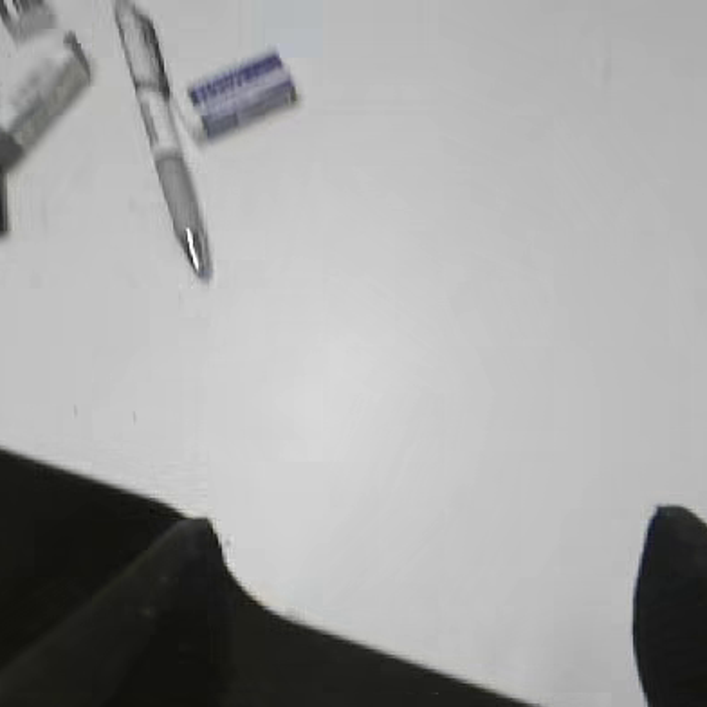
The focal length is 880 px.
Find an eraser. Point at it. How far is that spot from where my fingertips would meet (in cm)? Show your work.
Where the fingertips would meet: pixel (434, 586), depth: about 12.1 cm
Eraser: pixel (255, 89), depth: about 37.1 cm
Forward = object depth - fingertip depth = 37.1 - 12.1 = 25.0 cm
Right of the fingertips: about -7.7 cm
Down from the fingertips: about -15.5 cm
Total distance = sqrt(forward^2 + right^2 + down^2) = sqrt(25.0^2 + (-7.7)^2 + (-15.5)^2) = 30.4 cm
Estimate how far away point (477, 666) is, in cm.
29.9
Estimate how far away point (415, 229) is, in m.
0.36
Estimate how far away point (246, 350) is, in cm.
34.2
